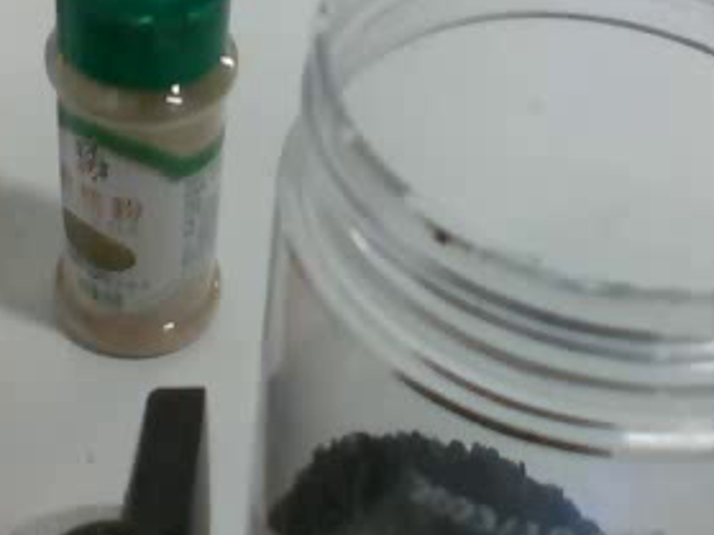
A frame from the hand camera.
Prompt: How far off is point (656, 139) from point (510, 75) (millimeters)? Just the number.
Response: 16

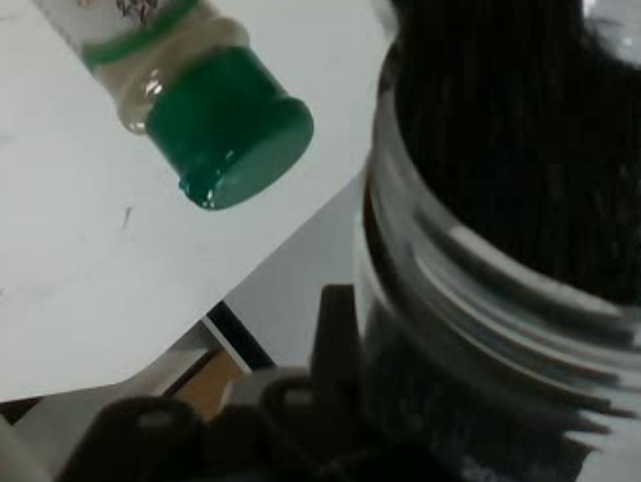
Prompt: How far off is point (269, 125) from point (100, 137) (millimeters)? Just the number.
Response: 214

